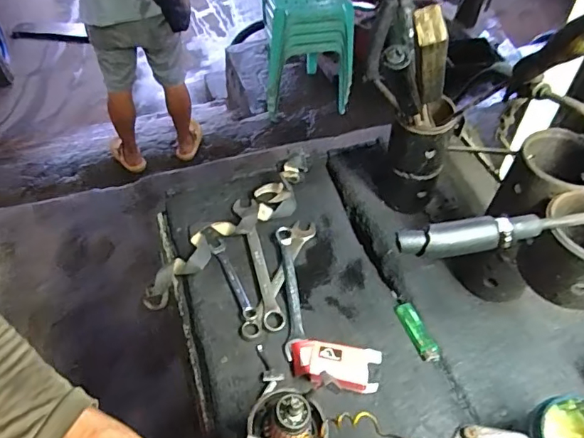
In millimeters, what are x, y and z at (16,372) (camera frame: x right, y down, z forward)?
(-176, 98, 307)

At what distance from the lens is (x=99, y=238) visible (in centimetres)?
179.0

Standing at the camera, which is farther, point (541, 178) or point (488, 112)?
point (488, 112)

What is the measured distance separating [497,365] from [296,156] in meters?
0.42

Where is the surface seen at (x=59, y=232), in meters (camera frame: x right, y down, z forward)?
(-0.881, 0.047, 1.808)

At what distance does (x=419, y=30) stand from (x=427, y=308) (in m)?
0.43

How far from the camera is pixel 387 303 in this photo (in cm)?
68.2

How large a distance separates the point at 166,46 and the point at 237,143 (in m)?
0.82

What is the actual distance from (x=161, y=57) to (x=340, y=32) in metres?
0.95

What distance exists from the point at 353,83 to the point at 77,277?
1.78m

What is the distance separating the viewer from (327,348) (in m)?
0.60

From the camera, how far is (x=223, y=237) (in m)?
0.75

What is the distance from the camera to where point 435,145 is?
0.66 meters

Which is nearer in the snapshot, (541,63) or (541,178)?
(541,63)

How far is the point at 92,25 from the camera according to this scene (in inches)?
69.68

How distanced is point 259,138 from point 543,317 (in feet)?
7.00

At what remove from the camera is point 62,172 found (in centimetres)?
238.4

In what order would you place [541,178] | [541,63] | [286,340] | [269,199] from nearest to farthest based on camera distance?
[541,63], [541,178], [286,340], [269,199]

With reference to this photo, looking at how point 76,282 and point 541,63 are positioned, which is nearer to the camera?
point 541,63

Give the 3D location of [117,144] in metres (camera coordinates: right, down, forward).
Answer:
(-0.900, -0.387, 2.458)

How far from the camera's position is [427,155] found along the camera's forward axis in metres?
0.67

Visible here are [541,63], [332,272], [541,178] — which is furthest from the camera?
[332,272]

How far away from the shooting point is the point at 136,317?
1641mm
